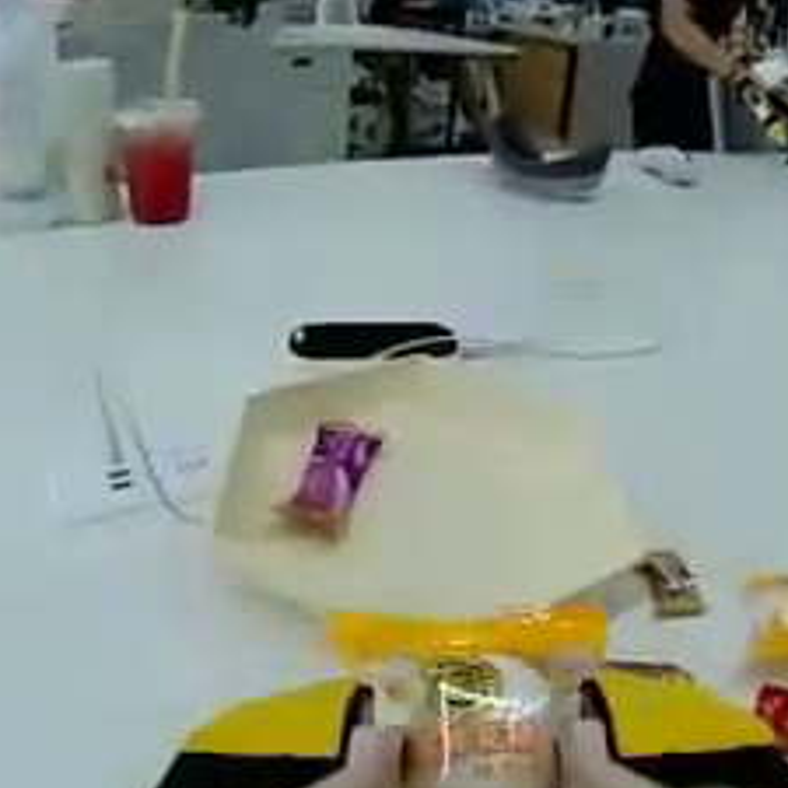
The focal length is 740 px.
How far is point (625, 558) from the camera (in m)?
0.32
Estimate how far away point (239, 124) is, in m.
1.45
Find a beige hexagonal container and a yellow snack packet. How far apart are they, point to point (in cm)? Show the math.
Beige hexagonal container: pixel (488, 513), depth ~ 37.3 cm
Yellow snack packet: pixel (481, 691), depth ~ 11.8 cm
Gap in the image plane ~ 3.3 cm
Depth gap = 37.3 - 11.8 = 25.5 cm
Total distance = sqrt(gap in the image plane**2 + depth gap**2) = sqrt(3.3**2 + 25.5**2) = 25.7 cm
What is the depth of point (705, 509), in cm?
39.9
